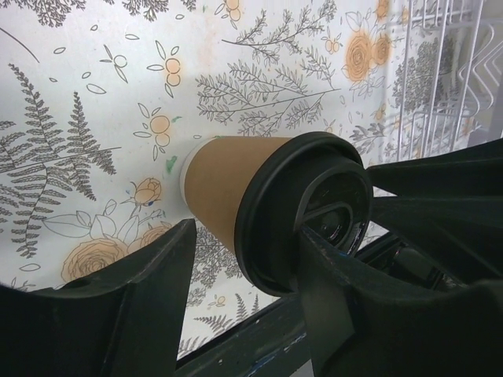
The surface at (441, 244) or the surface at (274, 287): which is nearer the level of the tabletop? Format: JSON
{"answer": "surface at (274, 287)"}
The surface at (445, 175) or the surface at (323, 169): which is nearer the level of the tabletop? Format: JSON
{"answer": "surface at (323, 169)"}
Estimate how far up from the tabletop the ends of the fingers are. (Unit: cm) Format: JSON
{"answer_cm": 8.2}
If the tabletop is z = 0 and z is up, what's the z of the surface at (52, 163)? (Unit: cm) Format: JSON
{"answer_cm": 0.0}
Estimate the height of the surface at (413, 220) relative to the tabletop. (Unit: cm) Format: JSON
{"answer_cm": 12.6}
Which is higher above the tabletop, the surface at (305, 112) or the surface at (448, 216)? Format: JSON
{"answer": "surface at (448, 216)"}
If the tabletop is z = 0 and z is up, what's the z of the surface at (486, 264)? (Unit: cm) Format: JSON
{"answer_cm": 15.8}
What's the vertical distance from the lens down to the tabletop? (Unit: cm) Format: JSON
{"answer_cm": 18.9}
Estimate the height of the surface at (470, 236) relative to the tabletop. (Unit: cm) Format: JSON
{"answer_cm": 15.0}
